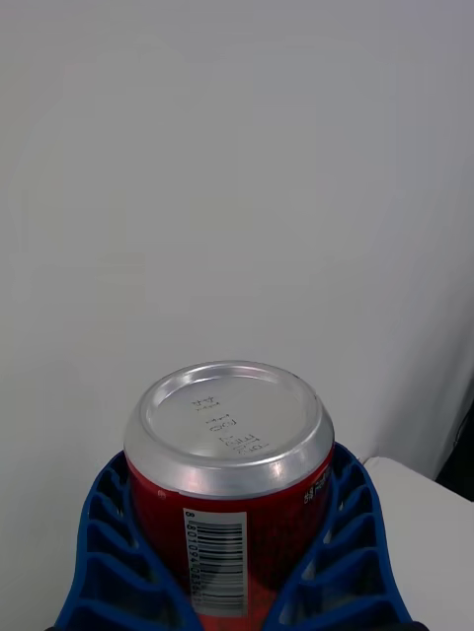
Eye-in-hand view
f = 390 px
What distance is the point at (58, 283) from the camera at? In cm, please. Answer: 19.8
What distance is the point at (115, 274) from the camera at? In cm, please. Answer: 21.9
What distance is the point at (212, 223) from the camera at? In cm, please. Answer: 26.0
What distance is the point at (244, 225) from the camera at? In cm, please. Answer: 28.2
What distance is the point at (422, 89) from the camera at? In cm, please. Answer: 39.1
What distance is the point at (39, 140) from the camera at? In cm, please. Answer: 17.0
